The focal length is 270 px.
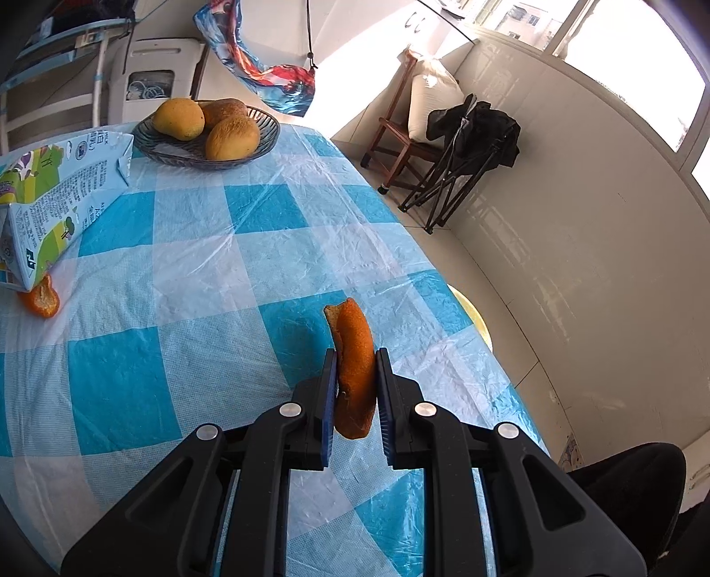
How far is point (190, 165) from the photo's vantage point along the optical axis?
17.4cm

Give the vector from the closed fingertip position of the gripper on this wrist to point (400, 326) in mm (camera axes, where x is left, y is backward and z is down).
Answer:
(-30, -39, -11)

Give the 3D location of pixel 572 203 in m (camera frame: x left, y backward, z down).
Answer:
(-0.883, -0.800, -0.341)

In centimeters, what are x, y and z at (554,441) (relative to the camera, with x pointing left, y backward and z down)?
(-80.3, -73.6, 60.9)

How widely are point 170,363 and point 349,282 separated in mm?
117

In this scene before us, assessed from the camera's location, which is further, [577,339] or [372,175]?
[372,175]

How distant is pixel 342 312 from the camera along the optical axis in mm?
125

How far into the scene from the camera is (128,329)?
0.320 ft

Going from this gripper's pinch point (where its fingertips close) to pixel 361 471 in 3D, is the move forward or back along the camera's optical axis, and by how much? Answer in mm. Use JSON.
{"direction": "back", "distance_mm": 26}

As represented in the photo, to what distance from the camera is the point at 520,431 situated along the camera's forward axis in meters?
0.060

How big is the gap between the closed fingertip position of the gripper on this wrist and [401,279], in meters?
0.085

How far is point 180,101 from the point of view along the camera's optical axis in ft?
0.583

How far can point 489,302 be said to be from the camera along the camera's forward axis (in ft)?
3.512

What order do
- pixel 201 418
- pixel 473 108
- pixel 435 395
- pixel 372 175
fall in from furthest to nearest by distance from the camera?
pixel 372 175 → pixel 473 108 → pixel 435 395 → pixel 201 418

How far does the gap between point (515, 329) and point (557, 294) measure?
9.78 inches

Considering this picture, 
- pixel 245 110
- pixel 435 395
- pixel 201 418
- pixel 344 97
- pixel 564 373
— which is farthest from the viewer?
pixel 344 97

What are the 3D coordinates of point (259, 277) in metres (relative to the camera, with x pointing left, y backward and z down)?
(0.053, -0.150, -0.006)

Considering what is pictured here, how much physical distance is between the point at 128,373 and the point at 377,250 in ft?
0.597

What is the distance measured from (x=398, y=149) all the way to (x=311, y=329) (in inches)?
55.57

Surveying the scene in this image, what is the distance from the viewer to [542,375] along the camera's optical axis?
94.5 cm

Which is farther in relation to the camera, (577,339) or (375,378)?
(577,339)

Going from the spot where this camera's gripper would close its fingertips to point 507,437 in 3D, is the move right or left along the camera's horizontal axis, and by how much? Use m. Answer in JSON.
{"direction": "right", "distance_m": 0.043}

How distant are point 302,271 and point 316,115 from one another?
118.8 cm

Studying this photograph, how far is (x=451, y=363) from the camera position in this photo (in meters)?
0.165

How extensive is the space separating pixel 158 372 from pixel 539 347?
1313 millimetres

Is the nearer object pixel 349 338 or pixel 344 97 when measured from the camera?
pixel 349 338

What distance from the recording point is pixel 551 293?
37.13 inches
